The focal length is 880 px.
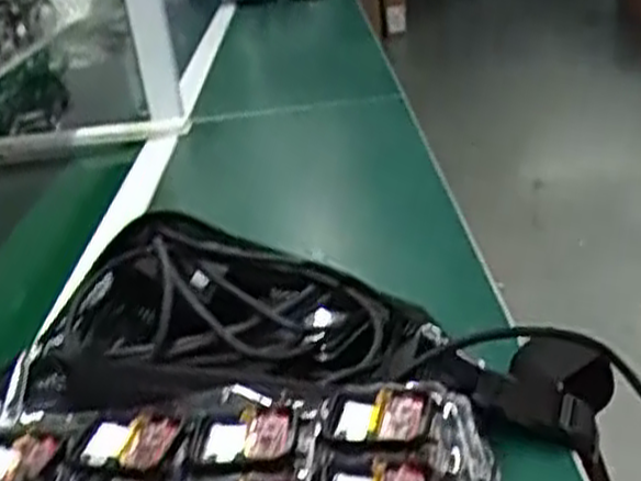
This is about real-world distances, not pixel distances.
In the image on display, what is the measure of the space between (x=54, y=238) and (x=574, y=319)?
1766mm

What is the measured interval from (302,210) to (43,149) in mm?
465

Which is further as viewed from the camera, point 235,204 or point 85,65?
point 85,65

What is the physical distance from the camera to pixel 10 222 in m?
1.24

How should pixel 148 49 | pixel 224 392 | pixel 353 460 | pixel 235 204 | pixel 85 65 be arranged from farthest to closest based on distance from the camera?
pixel 85 65 > pixel 235 204 > pixel 148 49 > pixel 224 392 > pixel 353 460

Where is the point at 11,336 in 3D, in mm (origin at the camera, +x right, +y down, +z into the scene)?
(-466, 145, 1339)

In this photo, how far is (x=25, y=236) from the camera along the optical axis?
125.4 centimetres

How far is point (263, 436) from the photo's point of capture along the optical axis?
0.36m

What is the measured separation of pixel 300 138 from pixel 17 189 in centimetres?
40.9

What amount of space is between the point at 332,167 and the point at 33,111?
116.4 centimetres

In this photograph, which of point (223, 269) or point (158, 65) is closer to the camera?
point (223, 269)

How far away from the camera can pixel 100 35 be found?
2.54 m

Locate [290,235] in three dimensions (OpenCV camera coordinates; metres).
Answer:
(-0.053, -0.009, 1.558)

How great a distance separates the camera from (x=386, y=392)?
0.37 metres

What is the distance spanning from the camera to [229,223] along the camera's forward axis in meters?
1.57

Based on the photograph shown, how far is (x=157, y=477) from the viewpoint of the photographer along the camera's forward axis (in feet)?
1.14

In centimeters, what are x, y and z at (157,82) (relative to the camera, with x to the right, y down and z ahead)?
(-21.8, -21.1, 118.2)

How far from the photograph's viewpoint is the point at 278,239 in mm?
1573

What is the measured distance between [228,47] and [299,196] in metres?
1.33

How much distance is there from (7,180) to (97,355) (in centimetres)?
85.7

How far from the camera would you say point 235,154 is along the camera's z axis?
1392 millimetres

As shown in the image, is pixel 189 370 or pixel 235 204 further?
pixel 235 204

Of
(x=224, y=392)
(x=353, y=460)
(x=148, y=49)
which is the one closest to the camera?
(x=353, y=460)
